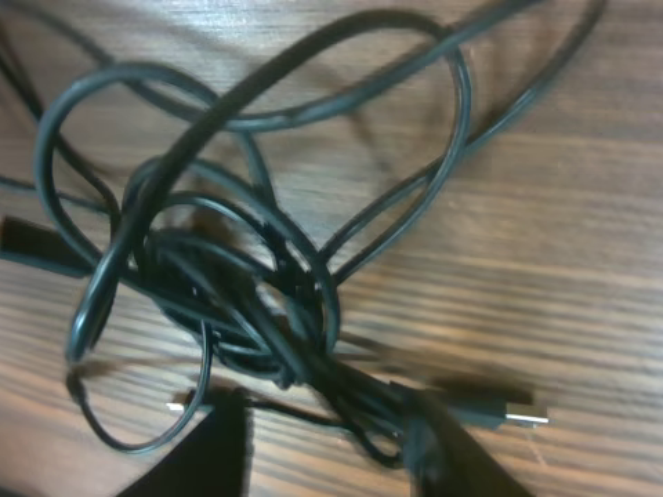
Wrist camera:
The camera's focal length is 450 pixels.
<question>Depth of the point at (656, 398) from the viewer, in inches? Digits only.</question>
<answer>5</answer>
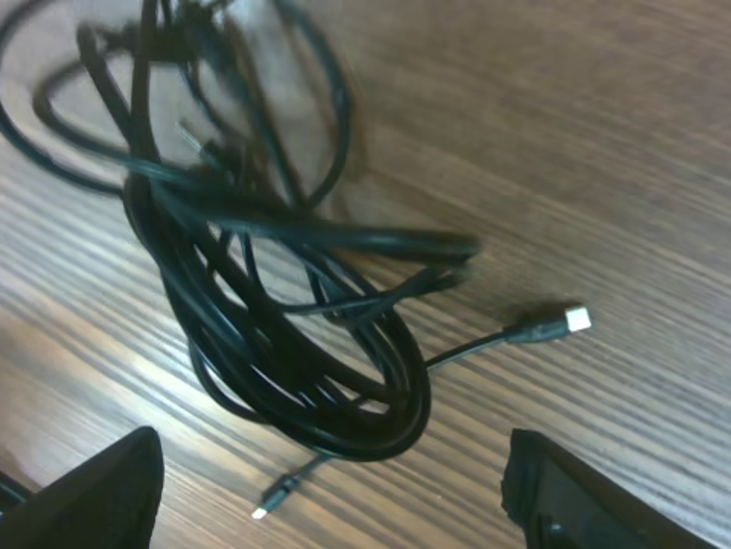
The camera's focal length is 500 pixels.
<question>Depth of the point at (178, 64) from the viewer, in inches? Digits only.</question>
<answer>7</answer>
